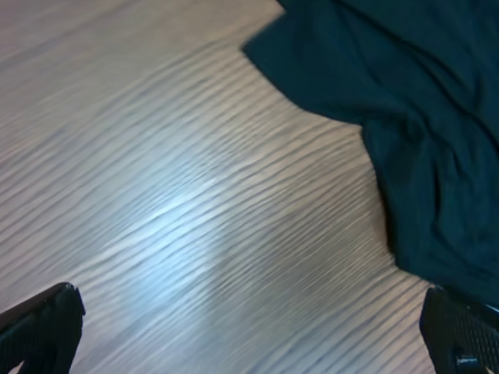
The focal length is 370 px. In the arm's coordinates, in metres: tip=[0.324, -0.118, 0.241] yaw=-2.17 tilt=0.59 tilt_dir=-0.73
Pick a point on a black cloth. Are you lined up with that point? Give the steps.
Black cloth: pixel (426, 53)
Where the gripper would land: (228, 248)
Gap right in the image: about 0.190 m
Gap up in the image: about 0.189 m
Image right, in the arm's axes = (cos(yaw), sin(yaw)) = (cos(-2.17), sin(-2.17)) = (-0.564, -0.826)
Image up, in the arm's axes = (-sin(yaw), cos(yaw)) = (0.826, -0.564)
Move = gap right * image right + gap up * image up = 0.190 * (-0.564, -0.826) + 0.189 * (0.826, -0.564) = (0.049, -0.264) m
Goal = tip + move = (0.324, -0.118) + (0.049, -0.264) = (0.373, -0.382) m
Length of the move = sqrt(0.049^2 + (-0.264)^2) = 0.269 m
Lined up (within 0.02 m)? 0.269 >= 0.02, so no
